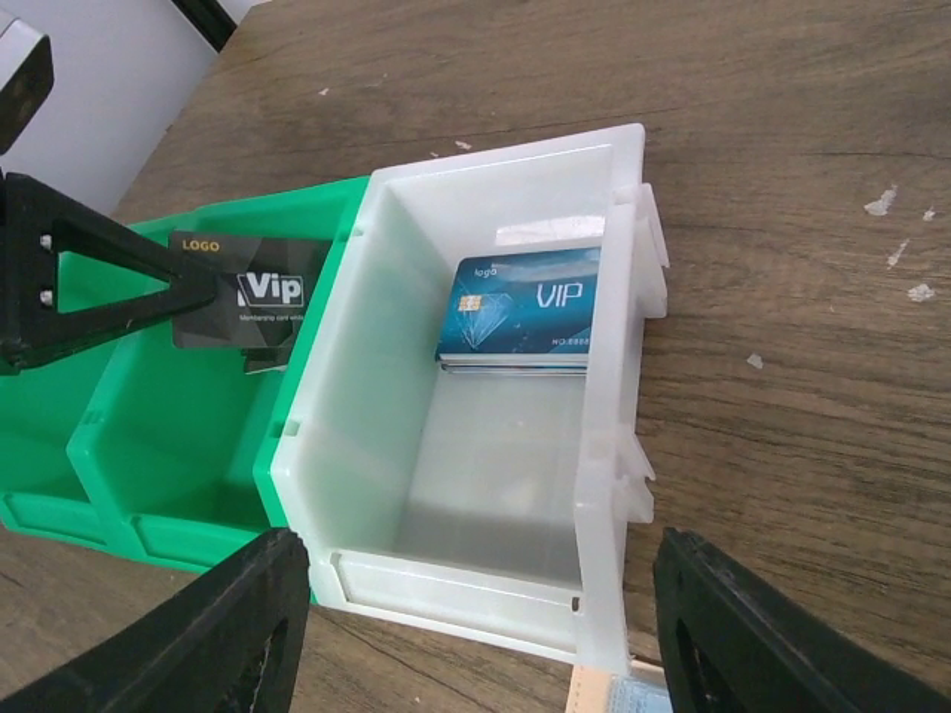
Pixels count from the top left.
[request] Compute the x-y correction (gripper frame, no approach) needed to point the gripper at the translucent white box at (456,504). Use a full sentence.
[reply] It's 0.010 m left and 0.098 m down in the gripper's frame.
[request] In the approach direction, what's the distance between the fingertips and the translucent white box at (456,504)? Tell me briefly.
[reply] Around 0.135 m to go.
